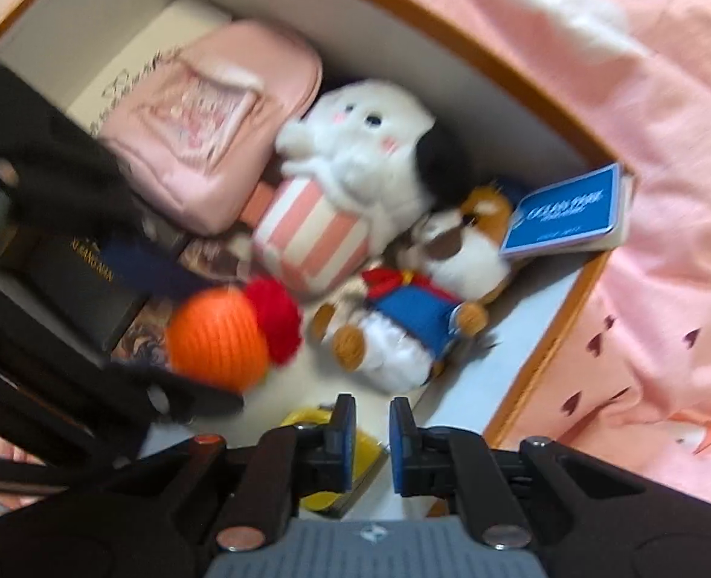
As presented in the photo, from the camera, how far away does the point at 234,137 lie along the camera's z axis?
0.219m

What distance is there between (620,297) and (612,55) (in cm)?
16.2

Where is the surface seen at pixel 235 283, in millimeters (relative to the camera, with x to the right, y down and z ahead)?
(-63, -3, 235)

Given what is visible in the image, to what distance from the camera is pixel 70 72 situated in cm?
22.3

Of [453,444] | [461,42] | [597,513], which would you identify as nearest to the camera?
[597,513]

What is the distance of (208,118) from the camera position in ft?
0.709

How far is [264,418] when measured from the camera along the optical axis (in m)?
0.237

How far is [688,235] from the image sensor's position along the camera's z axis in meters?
0.248

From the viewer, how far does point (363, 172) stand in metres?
0.216

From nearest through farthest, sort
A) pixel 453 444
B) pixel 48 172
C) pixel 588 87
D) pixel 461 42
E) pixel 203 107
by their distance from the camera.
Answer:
pixel 453 444 → pixel 48 172 → pixel 461 42 → pixel 203 107 → pixel 588 87

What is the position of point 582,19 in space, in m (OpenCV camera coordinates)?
(0.150, -0.185, 0.239)

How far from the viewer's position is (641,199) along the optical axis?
0.253 m

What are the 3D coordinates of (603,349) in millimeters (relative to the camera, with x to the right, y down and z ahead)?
(152, 35, 249)

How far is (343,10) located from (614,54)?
0.180 meters

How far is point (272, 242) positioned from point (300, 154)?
0.046 metres

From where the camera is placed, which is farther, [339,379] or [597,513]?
[339,379]

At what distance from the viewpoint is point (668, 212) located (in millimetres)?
247

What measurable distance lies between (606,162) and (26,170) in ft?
0.754

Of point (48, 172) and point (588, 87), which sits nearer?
point (48, 172)

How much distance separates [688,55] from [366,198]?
0.284m

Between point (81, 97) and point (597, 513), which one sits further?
point (81, 97)

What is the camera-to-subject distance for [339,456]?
92 millimetres
